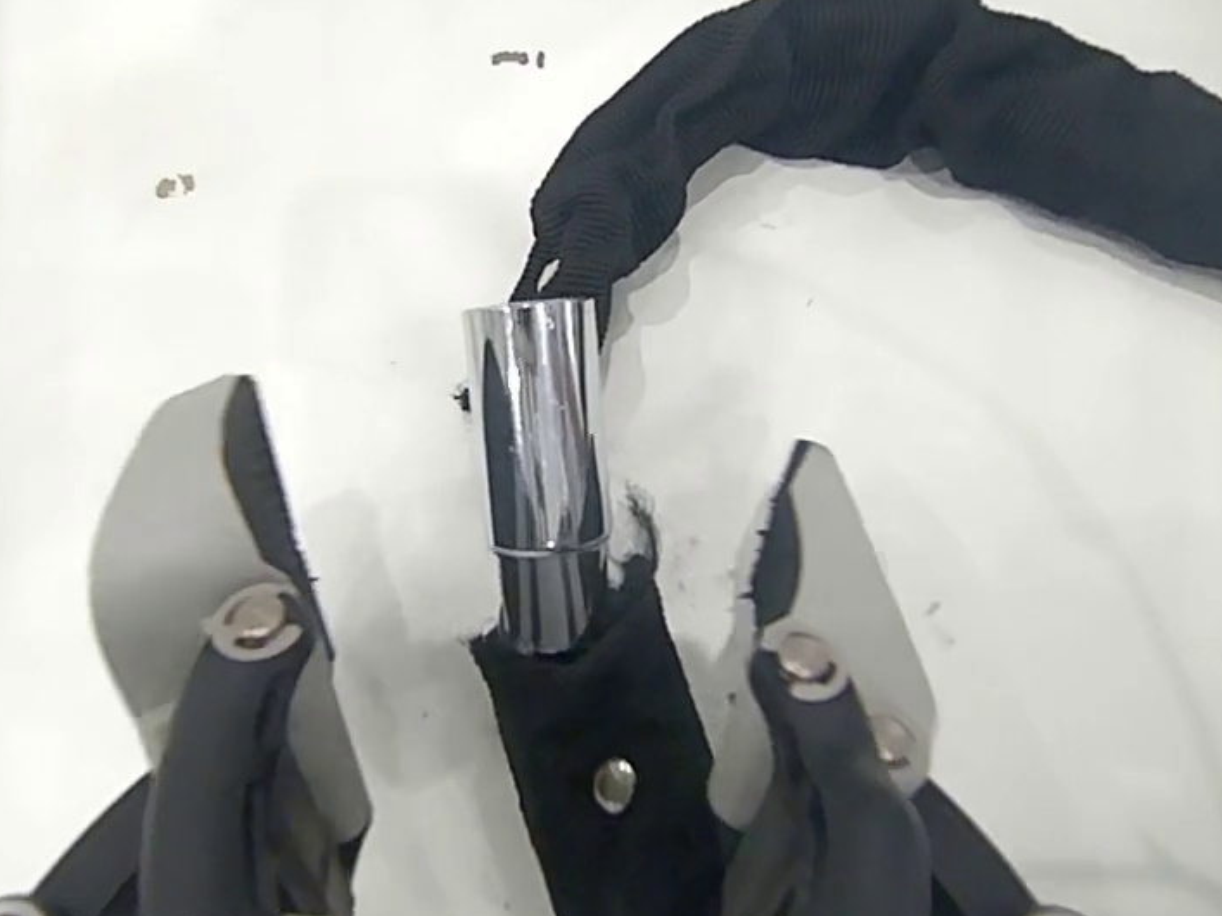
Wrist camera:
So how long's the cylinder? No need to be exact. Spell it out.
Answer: Forty-eight millimetres.
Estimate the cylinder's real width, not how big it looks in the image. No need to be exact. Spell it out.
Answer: Sixteen millimetres.
